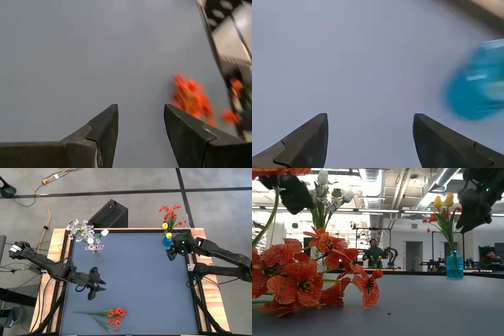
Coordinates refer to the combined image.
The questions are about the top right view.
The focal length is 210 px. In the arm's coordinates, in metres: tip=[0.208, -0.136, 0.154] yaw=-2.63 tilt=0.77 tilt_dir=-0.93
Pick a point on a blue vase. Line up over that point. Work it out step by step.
Blue vase: pixel (491, 86)
Going straight down, the gripper lands at: (377, 154)
Error right in the image ~ 0.105 m
Error up in the image ~ 0.049 m
Image right, in the arm's axes = (cos(yaw), sin(yaw)) = (cos(-2.63), sin(-2.63)) = (-0.872, -0.490)
Image up, in the arm's axes = (-sin(yaw), cos(yaw)) = (0.490, -0.872)
Move = error right * image right + error up * image up = 0.105 * (-0.872, -0.490) + 0.049 * (0.490, -0.872) = (-0.068, -0.094) m
New position = tip + move = (0.208, -0.136) + (-0.068, -0.094) = (0.140, -0.230) m
Distance to move = sqrt((-0.068)**2 + (-0.094)**2) = 0.116 m
Lined up before moving (within 0.02 m)? 0.116 >= 0.02, so no
